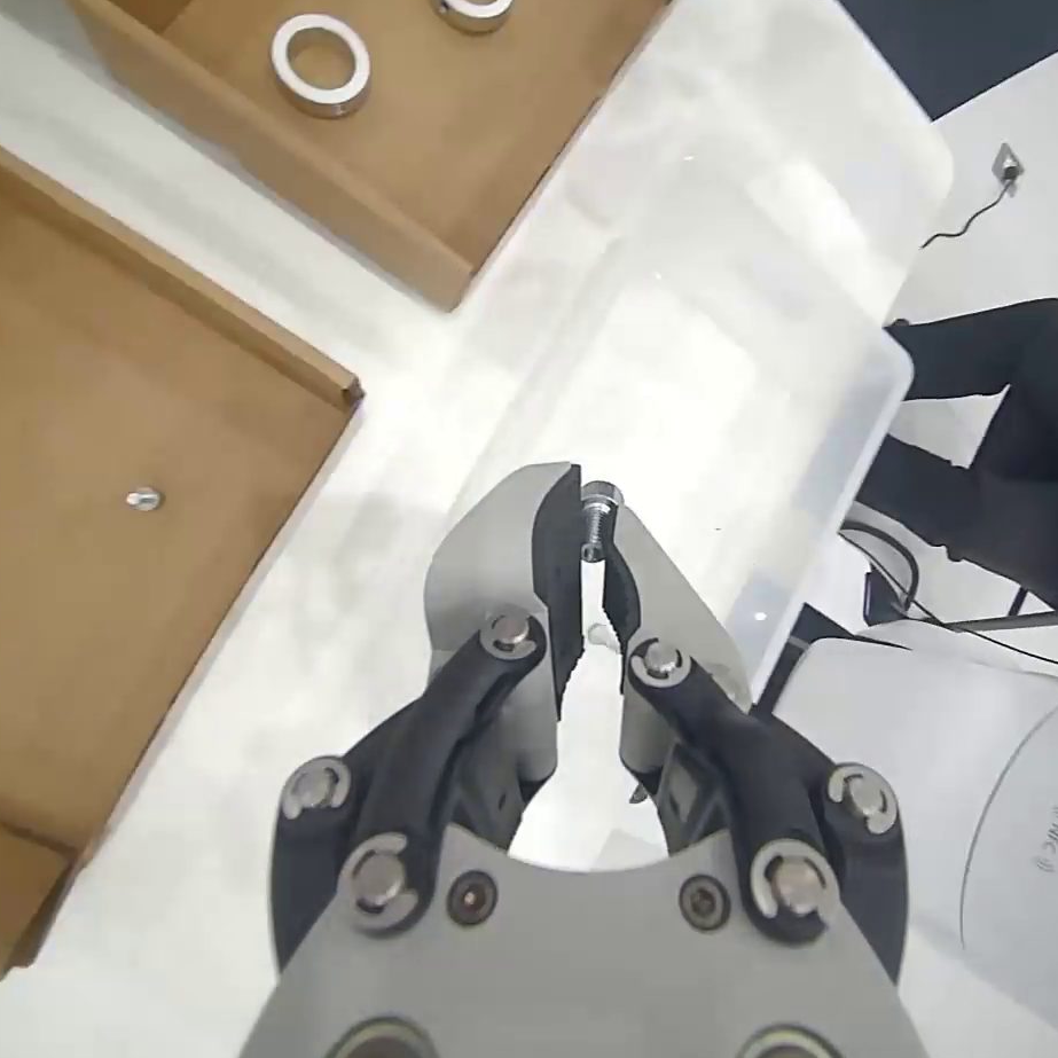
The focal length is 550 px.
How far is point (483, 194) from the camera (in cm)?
33.2
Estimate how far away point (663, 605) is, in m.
0.101
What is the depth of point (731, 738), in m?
0.077
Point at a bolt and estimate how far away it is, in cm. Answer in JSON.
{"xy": [598, 499], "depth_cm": 13.0}
